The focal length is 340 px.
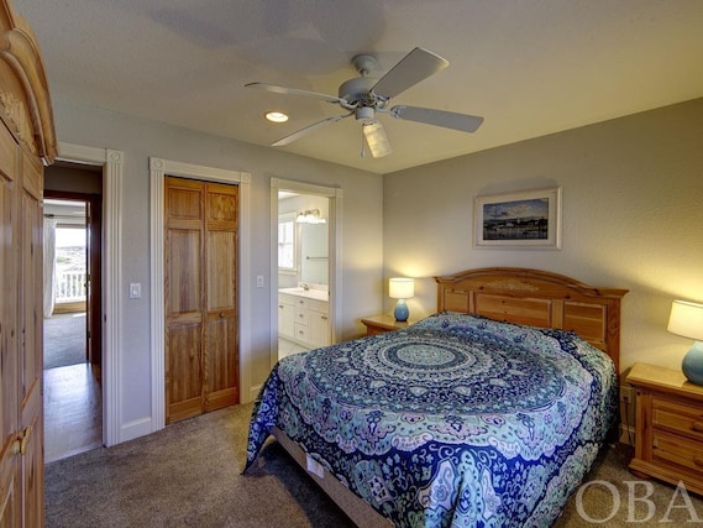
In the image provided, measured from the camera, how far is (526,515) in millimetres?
1463

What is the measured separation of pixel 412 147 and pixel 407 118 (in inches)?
61.5

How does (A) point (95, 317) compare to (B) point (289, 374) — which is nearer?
(B) point (289, 374)

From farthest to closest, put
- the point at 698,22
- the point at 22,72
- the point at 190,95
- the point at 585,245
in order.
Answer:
the point at 585,245 > the point at 190,95 > the point at 698,22 > the point at 22,72

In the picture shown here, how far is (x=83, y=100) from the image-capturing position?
2366 millimetres

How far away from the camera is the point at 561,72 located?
195cm

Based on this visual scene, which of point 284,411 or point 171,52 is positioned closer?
point 171,52

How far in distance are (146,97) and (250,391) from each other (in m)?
2.57

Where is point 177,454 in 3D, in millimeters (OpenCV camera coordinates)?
(-1246, 1363, 2456)

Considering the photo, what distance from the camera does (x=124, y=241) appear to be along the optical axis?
261cm

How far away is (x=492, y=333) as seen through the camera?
2.83m

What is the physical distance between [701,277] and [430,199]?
2335 millimetres

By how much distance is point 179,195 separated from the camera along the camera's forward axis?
9.50 ft

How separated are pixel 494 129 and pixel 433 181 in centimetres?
109

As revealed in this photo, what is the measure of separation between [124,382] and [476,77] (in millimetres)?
3262

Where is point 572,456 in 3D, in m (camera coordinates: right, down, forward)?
(1.20, 1.05, 1.83)

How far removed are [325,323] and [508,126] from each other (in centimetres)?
298

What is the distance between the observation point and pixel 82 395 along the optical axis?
3.53m

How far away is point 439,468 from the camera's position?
1.31 metres

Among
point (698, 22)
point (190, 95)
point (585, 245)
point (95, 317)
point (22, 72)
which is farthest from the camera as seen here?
point (95, 317)

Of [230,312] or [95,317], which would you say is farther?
[95,317]

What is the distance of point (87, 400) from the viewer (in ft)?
11.2

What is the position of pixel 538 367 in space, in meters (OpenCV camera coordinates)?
(1.20, 0.67, 2.17)
